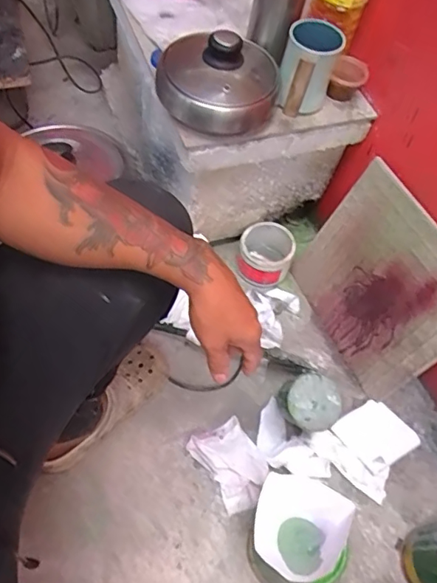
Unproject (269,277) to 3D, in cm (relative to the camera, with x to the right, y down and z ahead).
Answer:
(9.4, -2.6, 94.0)

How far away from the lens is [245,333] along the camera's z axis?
50.4 centimetres

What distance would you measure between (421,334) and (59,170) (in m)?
0.598

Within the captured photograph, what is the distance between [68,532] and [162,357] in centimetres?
28.4

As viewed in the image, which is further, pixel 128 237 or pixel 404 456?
pixel 404 456

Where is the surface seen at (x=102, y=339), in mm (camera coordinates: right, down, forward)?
(-112, 46, 484)

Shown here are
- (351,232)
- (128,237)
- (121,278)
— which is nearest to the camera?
(128,237)

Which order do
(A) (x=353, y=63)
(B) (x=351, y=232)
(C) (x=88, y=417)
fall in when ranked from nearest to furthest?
(C) (x=88, y=417), (A) (x=353, y=63), (B) (x=351, y=232)

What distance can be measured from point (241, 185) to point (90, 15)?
2.554 ft

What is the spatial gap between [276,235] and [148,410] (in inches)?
15.76

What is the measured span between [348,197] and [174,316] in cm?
35.8

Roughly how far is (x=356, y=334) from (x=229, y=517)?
14.31 inches

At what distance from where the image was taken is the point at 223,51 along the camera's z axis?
64.8 cm

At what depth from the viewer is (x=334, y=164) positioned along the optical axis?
35.32 inches

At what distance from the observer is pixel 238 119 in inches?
26.92

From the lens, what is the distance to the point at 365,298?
33.80 inches

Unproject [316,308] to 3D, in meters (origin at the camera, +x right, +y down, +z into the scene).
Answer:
(0.183, 0.030, 0.948)

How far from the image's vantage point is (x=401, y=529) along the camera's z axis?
2.582ft

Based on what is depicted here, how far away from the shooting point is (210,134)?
692 millimetres

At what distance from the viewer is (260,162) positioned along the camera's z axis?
2.591ft

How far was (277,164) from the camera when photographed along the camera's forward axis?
0.814m

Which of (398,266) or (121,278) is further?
(398,266)

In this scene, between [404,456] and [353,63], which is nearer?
[353,63]
